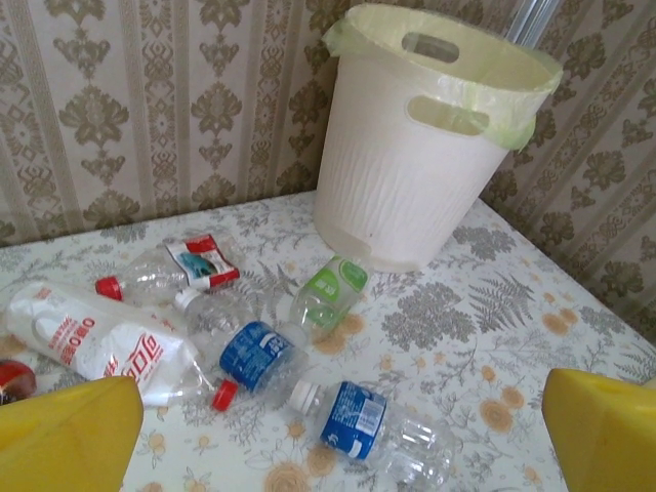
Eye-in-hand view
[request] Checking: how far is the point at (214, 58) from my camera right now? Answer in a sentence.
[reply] From where the picture was taken, the point at (214, 58) is about 47.1 cm away.
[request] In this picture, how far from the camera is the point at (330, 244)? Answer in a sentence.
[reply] Judging by eye, the point at (330, 244) is 60.8 cm from the camera.
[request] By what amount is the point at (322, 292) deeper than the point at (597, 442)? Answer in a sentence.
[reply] With the point at (597, 442) set to zero depth, the point at (322, 292) sits at 39.8 cm.
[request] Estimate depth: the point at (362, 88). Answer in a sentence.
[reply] The point at (362, 88) is at a depth of 44.5 cm.
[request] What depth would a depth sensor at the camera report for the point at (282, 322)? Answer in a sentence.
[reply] The camera is separated from the point at (282, 322) by 49.6 cm.
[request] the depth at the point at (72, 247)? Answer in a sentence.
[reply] The depth at the point at (72, 247) is 50.2 cm.
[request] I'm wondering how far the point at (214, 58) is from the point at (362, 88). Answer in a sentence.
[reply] In the real scene, the point at (362, 88) and the point at (214, 58) are separated by 18.1 cm, point to point.
